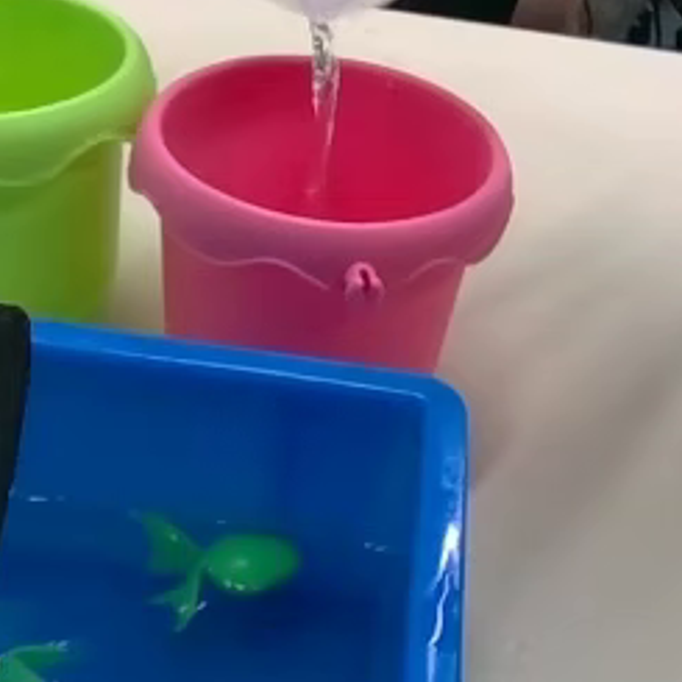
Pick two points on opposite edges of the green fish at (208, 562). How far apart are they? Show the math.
Actual span ≈ 3.6 cm
Opposite edges: (160, 573), (293, 545)
Span in pixels = √((293 − 160)² + (573 − 545)²) = 136 px
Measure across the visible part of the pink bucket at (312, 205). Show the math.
Actual span ≈ 11.2 cm
Opposite edges: (132, 180), (501, 232)
Span in pixels = √((501 − 132)² + (232 − 180)²) = 373 px
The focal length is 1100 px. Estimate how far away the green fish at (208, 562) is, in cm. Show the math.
Distance from the camera = focal length × actual span ÷ span in pixels = 1100 × 3.6 ÷ 136 = 29.1 cm
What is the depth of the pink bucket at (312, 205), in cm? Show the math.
Distance from the camera = focal length × actual span ÷ span in pixels = 1100 × 11.2 ÷ 373 = 33.0 cm
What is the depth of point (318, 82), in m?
0.376
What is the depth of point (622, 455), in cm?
36.8
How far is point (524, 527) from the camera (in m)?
0.335
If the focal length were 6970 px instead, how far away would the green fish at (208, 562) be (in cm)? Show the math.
Distance from the camera = focal length × actual span ÷ span in pixels = 6970 × 3.6 ÷ 136 = 184.5 cm
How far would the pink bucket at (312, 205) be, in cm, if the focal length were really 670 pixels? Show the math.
Distance from the camera = focal length × actual span ÷ span in pixels = 670 × 11.2 ÷ 373 = 20.1 cm
